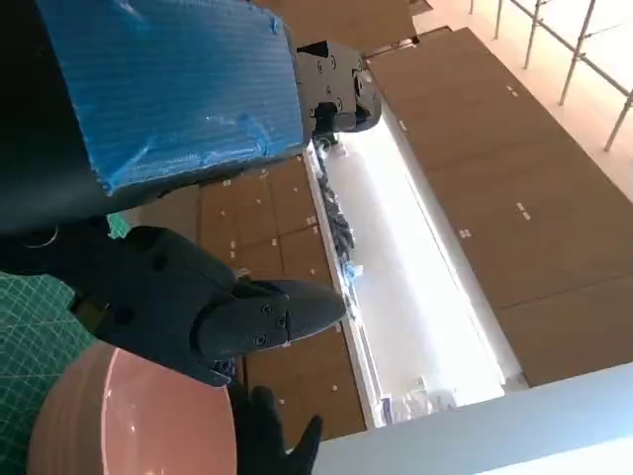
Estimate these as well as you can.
(1) Measure the straight-line distance from pixel (70, 352) to pixel (472, 47). I need it in centimetres.
Solution: 366
(2) Compute the depth of pixel (70, 352) in camera coordinates. I need it in centimetres.
Solution: 33
(3) Which of pixel (500, 177) and pixel (529, 455) is at the greater distance from the camera?
Solution: pixel (500, 177)
(4) How far away does pixel (344, 338) sit from the point where this was shot? I need it in centimetres.
Solution: 188
(5) How far away from the viewer does pixel (472, 47) sit? I need it in centimetres.
Solution: 319
(6) Can you tell how far pixel (466, 166) is from the camera? I need it in centimetres.
Solution: 240
(7) Is pixel (500, 173) less than 300 centimetres away from where the picture was taken? Reply YES or NO.
Solution: YES
